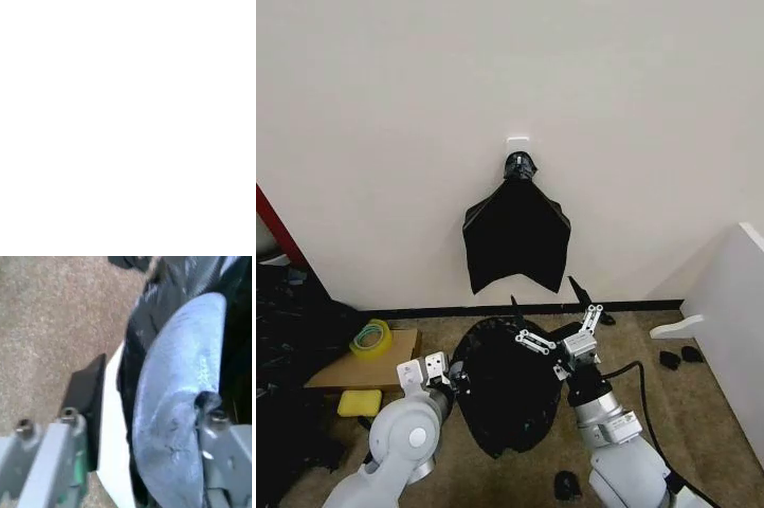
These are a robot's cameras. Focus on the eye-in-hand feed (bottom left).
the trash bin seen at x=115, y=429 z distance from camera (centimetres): 33
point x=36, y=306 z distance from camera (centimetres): 32
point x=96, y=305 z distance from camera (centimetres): 36
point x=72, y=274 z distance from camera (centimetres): 35
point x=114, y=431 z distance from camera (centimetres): 33
